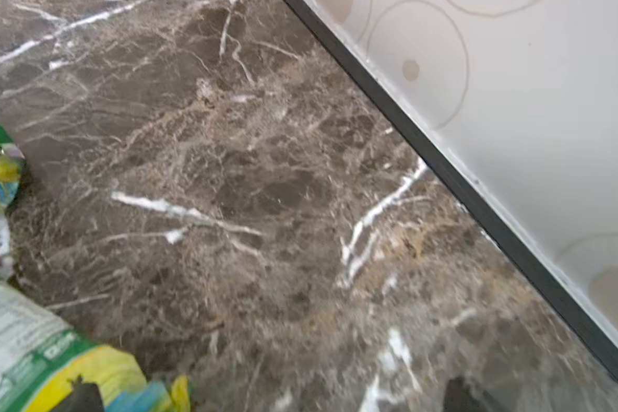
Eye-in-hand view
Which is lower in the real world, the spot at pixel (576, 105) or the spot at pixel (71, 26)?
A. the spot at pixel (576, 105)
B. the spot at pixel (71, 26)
B
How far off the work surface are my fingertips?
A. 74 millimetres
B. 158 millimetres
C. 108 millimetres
A
